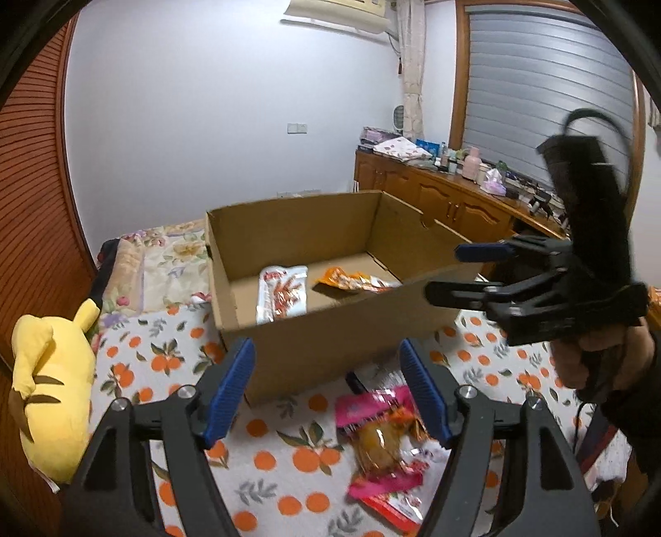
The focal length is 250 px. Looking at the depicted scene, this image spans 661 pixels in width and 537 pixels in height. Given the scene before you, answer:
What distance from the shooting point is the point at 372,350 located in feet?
0.857

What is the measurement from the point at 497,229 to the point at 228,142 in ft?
6.322

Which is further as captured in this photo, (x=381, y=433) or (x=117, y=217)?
(x=117, y=217)

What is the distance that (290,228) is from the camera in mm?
397

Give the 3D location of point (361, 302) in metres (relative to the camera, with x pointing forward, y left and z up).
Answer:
(0.197, -0.026, -0.022)

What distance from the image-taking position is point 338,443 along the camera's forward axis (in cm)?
20.3

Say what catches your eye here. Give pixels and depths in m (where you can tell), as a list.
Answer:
- yellow plush toy [50,388]
- cardboard box [331,343]: 0.214 m
- bed [289,463]: 0.182 m

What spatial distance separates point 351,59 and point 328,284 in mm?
2267

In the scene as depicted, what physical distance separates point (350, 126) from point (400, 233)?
205.2 centimetres

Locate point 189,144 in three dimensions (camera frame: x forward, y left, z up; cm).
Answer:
(150.1, 103.8, 96.5)

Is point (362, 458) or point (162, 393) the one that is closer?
point (362, 458)

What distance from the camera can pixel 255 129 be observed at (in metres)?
1.686

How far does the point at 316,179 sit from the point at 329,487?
2277 mm

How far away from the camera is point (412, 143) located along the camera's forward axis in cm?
181.8

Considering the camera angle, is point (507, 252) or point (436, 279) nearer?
point (507, 252)

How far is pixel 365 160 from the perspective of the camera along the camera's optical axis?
210.3 centimetres

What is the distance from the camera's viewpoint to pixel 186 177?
1.629m

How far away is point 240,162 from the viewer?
1.791m
